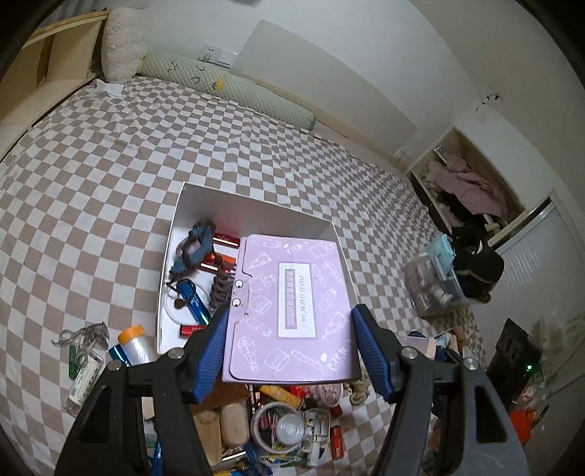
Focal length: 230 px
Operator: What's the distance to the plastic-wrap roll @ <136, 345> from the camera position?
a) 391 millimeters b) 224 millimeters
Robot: b
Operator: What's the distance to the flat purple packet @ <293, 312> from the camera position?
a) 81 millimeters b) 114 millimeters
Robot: b
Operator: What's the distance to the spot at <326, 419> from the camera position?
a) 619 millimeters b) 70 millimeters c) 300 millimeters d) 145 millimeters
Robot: c
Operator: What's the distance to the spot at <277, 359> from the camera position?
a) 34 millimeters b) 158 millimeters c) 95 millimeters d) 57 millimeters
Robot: c
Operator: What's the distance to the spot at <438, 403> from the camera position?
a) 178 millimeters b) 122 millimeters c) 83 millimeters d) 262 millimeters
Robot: b
